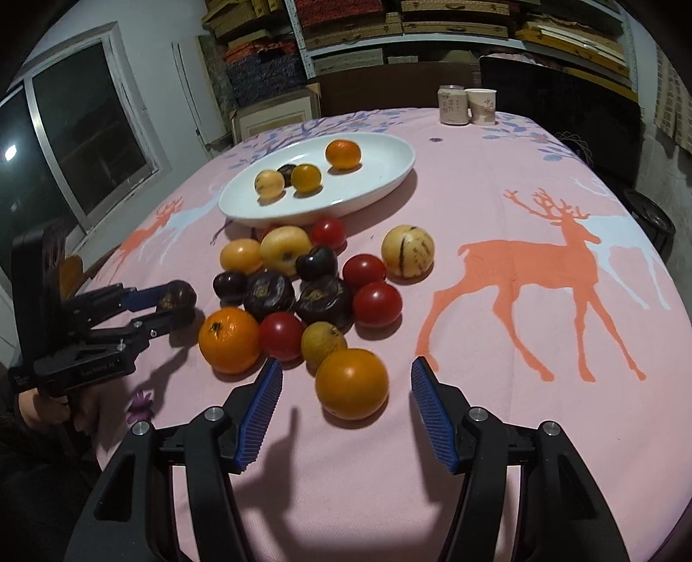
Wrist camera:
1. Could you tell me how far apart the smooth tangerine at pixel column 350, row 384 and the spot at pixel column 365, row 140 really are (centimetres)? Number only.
37.1
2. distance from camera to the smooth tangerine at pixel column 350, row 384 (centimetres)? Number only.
11.9
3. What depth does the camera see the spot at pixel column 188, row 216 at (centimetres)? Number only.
37.5
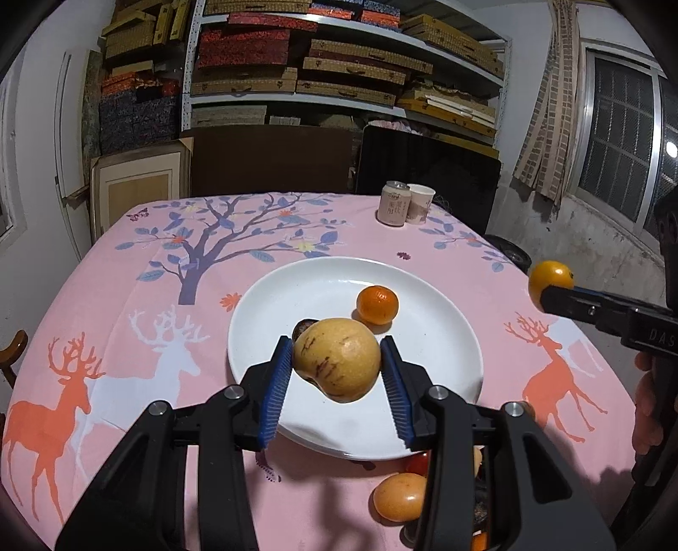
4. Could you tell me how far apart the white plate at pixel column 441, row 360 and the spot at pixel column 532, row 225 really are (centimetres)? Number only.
158.8
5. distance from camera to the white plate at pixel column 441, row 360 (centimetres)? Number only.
25.8
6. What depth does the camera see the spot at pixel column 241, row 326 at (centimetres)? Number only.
23.6
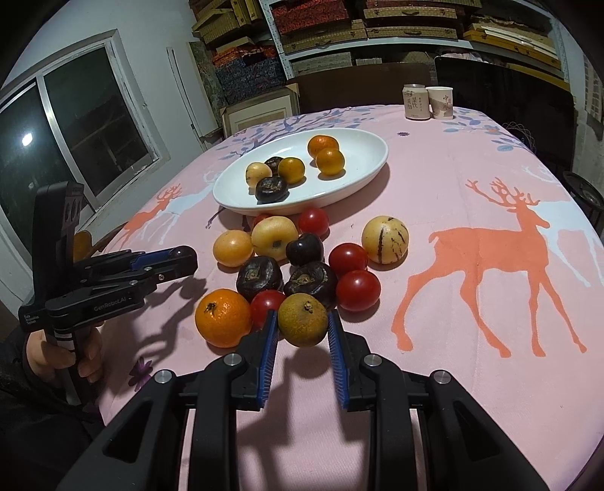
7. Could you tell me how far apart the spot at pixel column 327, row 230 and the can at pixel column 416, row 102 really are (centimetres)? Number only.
45.0
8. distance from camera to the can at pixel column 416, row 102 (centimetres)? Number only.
40.9
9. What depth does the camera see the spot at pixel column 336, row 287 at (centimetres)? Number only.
16.2
